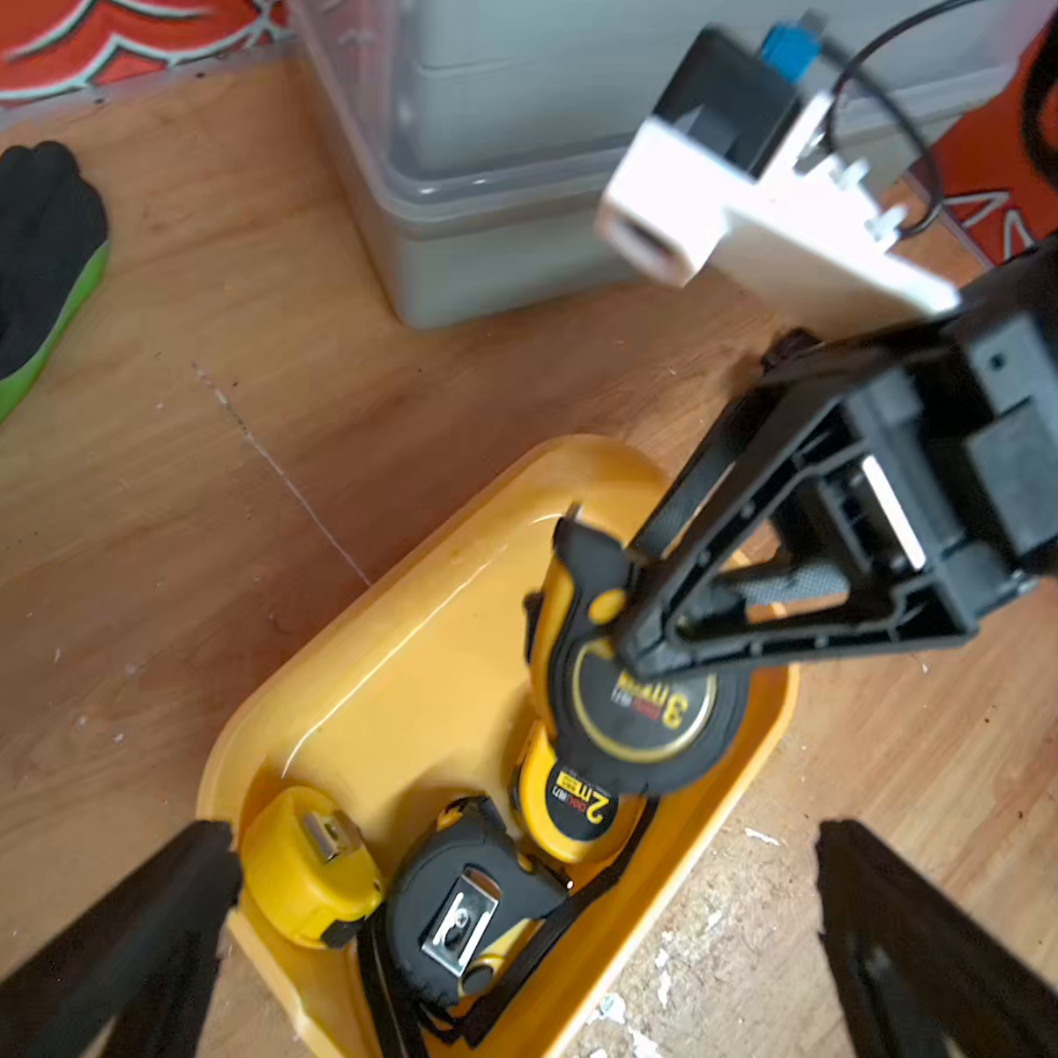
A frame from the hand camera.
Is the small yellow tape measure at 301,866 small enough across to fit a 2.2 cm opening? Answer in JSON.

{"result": false}

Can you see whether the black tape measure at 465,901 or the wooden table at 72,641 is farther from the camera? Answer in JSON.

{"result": "wooden table"}

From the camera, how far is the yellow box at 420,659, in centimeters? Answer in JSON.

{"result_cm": 30.4}

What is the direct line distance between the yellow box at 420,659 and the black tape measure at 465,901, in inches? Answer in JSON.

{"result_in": 4.1}

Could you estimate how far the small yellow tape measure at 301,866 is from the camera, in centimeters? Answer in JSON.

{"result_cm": 21.6}

